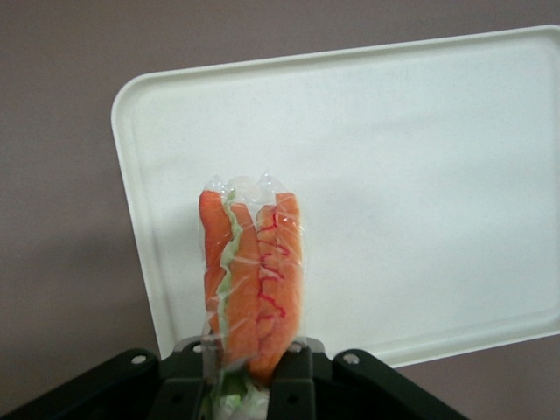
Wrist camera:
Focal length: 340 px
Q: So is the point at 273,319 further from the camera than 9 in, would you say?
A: No
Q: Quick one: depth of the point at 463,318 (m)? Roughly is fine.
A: About 0.31 m.
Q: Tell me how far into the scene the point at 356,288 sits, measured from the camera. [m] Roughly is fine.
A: About 0.29 m from the camera.
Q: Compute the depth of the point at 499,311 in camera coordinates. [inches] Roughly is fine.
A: The point at 499,311 sits about 12 in away.
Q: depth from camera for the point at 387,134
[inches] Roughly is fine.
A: About 11 in.
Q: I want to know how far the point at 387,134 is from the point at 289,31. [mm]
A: 113 mm
